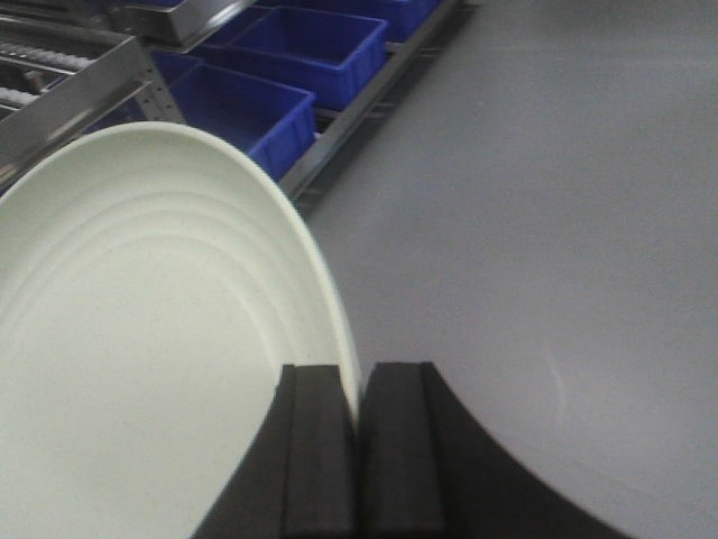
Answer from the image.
**Roughly how far is the spot at [511, 72] from the spot at [586, 410] in the actual scene?
(a) 127.8 centimetres (b) 87.0 centimetres**
(a)

**How far from the camera would you say the spot at [705, 425] is?
(a) 111.5 centimetres (b) 189.1 centimetres**
(a)

**What distance is the spot at [74, 117] from the camera at?
(a) 90.2 centimetres (b) 31.6 centimetres (c) 53.4 centimetres (d) 18.7 centimetres**
(a)

**How far is the spot at [443, 72] away from the spot at [275, 100]?
(a) 45.6 centimetres (b) 28.4 centimetres (c) 73.2 centimetres**
(c)

**Can you tell how far the spot at [275, 100] is from the camera?
(a) 17.4 centimetres (b) 37.2 centimetres (c) 169.4 centimetres (d) 79.4 centimetres**
(c)

**How far is the spot at [691, 359] from the spot at [74, 117]?
(a) 128.3 centimetres (b) 212.7 centimetres (c) 77.4 centimetres**
(a)

